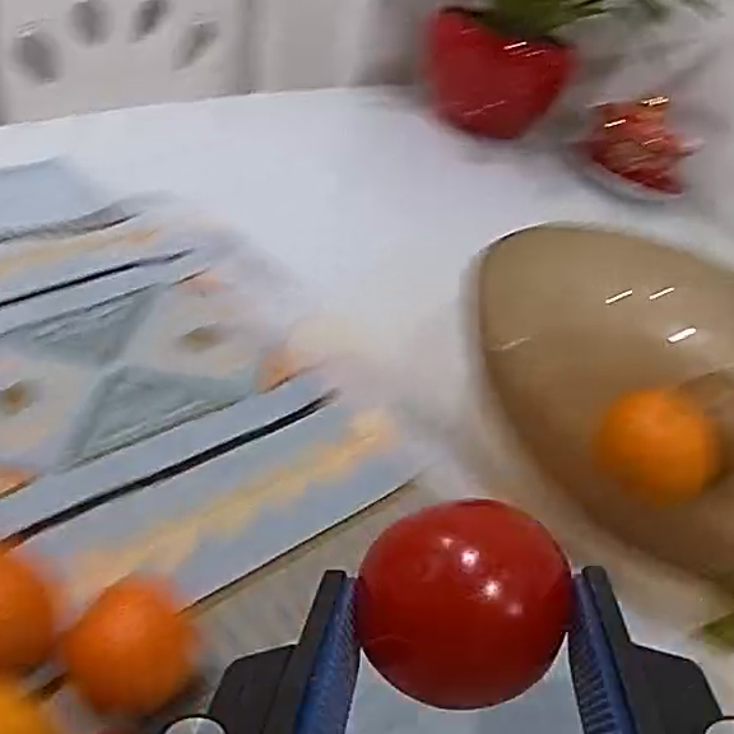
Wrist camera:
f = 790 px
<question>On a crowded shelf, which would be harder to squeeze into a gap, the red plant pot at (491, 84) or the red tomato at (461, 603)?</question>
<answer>the red plant pot</answer>
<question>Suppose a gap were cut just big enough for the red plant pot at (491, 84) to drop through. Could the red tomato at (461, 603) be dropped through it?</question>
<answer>yes</answer>
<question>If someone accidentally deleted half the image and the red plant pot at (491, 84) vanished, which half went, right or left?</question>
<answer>right</answer>
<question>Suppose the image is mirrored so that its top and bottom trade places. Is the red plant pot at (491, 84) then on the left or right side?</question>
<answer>right</answer>
